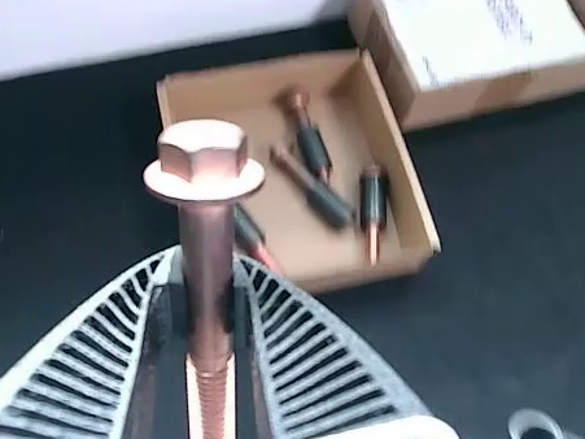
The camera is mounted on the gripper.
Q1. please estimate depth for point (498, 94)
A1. Roughly 54.2 centimetres from the viewpoint.

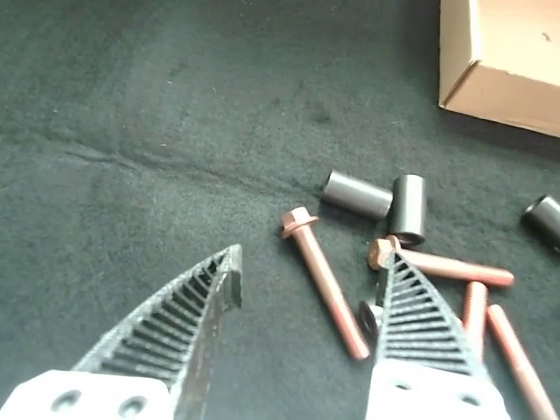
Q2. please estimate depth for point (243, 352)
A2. Roughly 17.5 centimetres from the viewpoint.

